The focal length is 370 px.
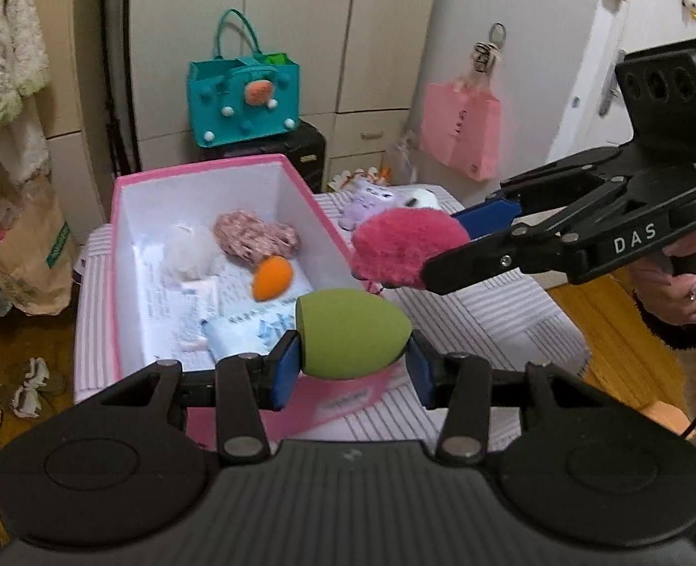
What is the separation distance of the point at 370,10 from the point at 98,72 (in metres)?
0.93

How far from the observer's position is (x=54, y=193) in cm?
84.0

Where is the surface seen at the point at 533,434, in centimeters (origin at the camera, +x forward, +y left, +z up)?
(6.3, -3.7, -3.1)

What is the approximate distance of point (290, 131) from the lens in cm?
99.8

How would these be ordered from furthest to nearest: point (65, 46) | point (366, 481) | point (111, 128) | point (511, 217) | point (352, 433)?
1. point (111, 128)
2. point (65, 46)
3. point (352, 433)
4. point (511, 217)
5. point (366, 481)

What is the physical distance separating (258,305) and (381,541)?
364mm

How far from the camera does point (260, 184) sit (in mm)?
433

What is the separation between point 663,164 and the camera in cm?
12.9

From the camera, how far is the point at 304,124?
1.04 metres

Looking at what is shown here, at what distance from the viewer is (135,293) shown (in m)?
0.35

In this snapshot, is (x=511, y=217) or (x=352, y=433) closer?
(x=511, y=217)

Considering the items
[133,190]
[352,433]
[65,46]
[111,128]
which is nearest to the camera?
[352,433]

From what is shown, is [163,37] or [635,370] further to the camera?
[635,370]

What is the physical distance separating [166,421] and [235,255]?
365 mm

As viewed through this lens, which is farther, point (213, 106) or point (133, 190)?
point (213, 106)

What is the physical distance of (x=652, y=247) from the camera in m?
0.10

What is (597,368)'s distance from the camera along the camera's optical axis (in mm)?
1186

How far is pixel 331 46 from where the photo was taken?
101.1cm

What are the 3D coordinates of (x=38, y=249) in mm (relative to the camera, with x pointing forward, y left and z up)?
(748, 842, 69)

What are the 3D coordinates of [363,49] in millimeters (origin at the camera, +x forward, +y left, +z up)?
(1066, -51, 777)

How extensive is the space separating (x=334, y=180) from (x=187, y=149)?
1.967ft

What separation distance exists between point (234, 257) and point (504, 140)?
3.050ft

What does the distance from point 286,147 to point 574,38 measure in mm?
852
